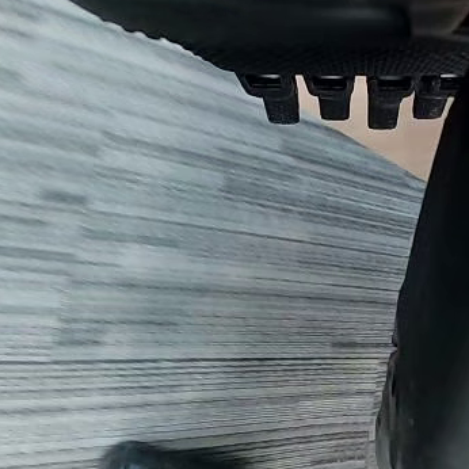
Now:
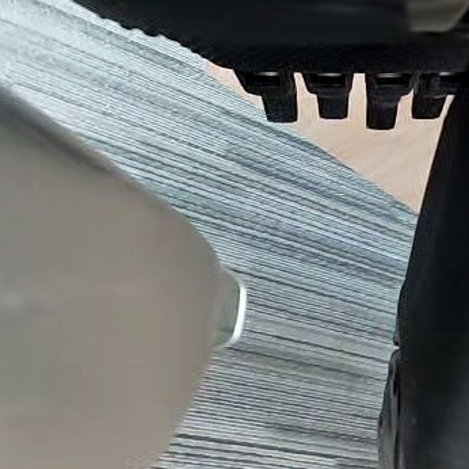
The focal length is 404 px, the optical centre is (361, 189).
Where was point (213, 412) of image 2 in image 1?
[298, 340]
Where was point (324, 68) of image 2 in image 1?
on the gripper
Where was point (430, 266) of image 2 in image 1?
on the gripper
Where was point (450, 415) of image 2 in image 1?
on the gripper
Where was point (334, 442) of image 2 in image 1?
[375, 347]
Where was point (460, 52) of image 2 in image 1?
on the gripper
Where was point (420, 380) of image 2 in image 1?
on the gripper
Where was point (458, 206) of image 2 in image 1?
on the gripper
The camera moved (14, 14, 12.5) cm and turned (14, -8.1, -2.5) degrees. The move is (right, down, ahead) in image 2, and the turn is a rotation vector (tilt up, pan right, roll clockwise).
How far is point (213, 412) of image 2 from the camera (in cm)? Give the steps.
Same point in image 1: (298, 340)
Lens distortion: small
Without the rotation = (298, 340) rotated by (-14, 8.1, 2.5) degrees = (342, 461)
Parallax in x = 342 − 213 = 129 px
Pixels from centre = 342 − 361 = -19 px
Depth = (focal length × move right − pixels from centre × move ahead) ÷ parallax = (404 × 14 − (-19) × 12.5) ÷ 129 = (5656 − (-237.5)) ÷ 129 = 5893.5 ÷ 129 = 45.7 cm
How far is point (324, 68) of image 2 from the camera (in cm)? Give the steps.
Same point in image 1: it moves with the camera, so can't triangulate
Estimated depth ≈ 8.0 cm
